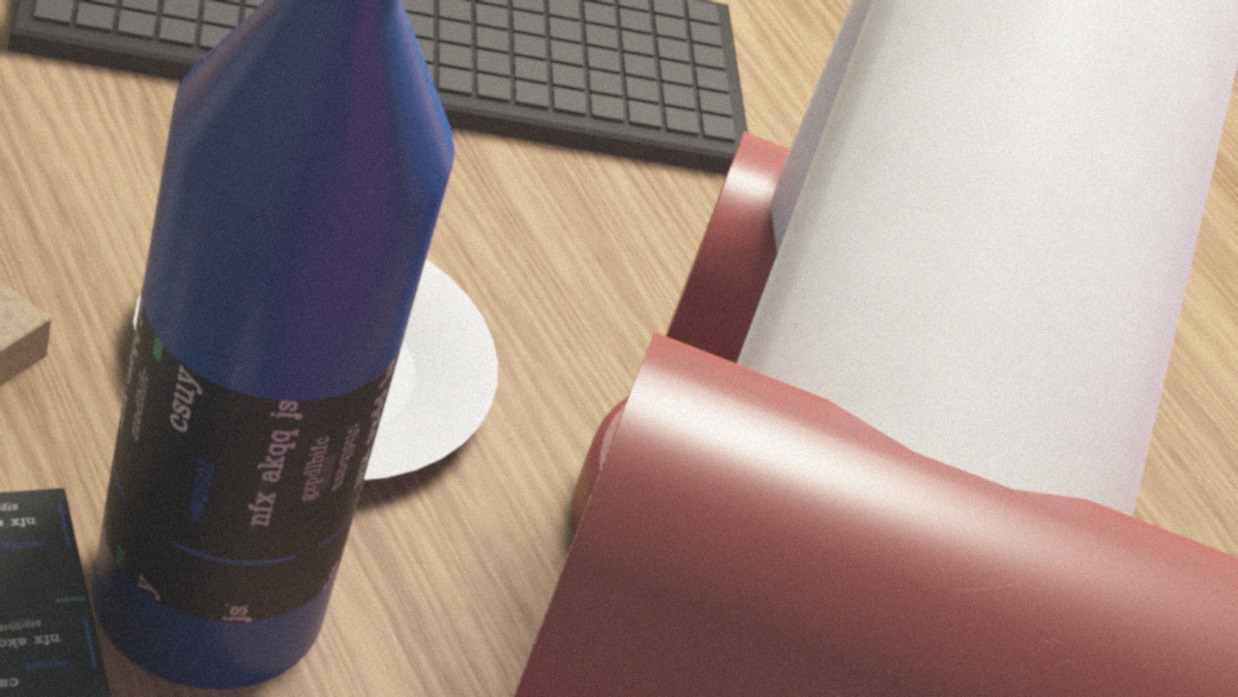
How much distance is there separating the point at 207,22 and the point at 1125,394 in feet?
2.42

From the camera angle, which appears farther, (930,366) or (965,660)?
(930,366)

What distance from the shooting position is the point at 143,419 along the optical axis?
762mm

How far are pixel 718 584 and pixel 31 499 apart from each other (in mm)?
488

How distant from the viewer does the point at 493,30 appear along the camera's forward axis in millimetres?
1137

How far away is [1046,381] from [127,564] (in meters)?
0.48

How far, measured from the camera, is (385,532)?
909 mm

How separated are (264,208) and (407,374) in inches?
11.75

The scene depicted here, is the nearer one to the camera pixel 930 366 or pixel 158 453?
pixel 930 366

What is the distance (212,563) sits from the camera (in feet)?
2.58

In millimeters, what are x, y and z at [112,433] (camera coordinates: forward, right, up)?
(908, -201, -34)

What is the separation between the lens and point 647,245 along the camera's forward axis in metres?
1.08

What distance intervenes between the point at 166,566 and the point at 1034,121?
1.446 ft

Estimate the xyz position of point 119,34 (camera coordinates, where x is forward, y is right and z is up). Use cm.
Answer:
(106.1, -23.2, 14.6)

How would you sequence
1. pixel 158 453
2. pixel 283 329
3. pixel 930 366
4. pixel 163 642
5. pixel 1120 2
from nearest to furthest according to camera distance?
pixel 930 366 < pixel 1120 2 < pixel 283 329 < pixel 158 453 < pixel 163 642

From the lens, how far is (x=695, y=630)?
1.169ft

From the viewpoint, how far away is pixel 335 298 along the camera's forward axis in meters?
0.70

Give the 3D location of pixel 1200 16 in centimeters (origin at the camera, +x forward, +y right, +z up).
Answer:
(47.5, 12.1, 6.9)

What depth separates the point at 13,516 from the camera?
78.8 cm

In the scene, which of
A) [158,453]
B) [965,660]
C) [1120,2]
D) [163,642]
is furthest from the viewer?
[163,642]

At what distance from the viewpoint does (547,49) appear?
3.749 ft

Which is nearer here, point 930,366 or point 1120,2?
point 930,366

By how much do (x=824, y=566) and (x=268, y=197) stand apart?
350 millimetres
